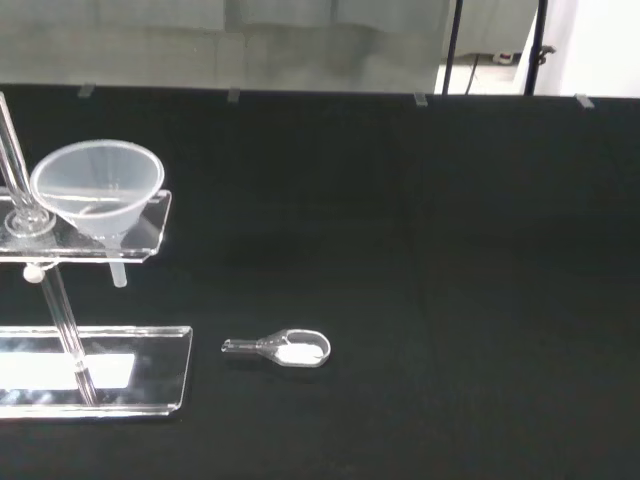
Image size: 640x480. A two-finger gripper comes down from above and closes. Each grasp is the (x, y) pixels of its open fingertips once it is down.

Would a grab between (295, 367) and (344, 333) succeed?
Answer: No

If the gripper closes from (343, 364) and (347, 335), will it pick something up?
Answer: No

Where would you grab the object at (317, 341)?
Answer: [[319, 377], [322, 324]]

